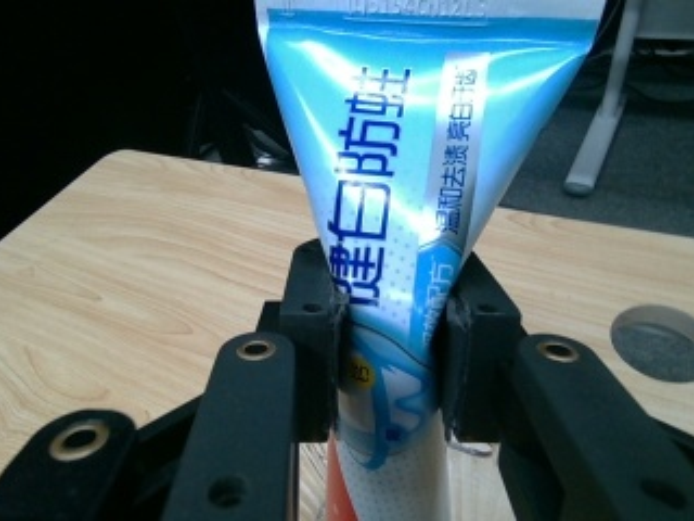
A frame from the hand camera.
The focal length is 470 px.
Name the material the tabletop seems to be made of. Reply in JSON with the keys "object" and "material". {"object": "tabletop", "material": "wood or wood-look laminate"}
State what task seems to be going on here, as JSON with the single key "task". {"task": "gripping a toothpaste tube to pick it up or put it down"}
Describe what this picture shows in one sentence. A black two-jawed gripper holds a blue and white tube with Chinese lettering over a light wood-grain table.
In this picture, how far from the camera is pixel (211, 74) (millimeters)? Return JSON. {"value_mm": 1290}
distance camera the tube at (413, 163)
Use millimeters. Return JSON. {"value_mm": 82}
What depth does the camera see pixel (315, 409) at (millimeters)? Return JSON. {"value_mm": 80}
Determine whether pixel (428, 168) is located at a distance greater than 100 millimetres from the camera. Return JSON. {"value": false}
